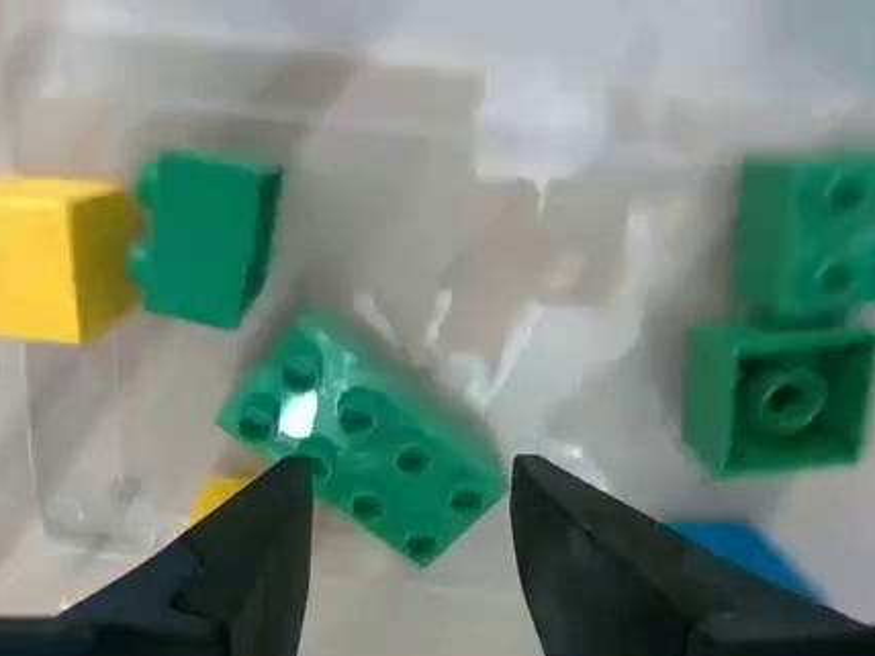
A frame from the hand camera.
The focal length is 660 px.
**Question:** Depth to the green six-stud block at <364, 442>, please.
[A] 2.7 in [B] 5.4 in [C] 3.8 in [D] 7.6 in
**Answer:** B

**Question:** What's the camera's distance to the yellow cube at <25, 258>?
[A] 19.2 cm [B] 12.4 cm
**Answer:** B

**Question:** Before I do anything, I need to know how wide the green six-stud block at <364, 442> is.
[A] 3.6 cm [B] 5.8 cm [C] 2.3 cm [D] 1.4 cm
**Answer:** B

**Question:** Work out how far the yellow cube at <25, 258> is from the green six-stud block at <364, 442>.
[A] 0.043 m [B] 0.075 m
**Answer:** B

